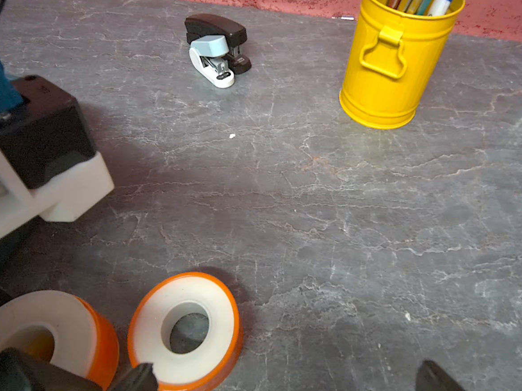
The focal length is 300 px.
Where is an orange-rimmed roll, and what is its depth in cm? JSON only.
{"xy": [187, 374], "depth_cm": 18.1}
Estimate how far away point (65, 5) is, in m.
0.468
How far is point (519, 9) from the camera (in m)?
0.468
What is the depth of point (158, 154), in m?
0.308
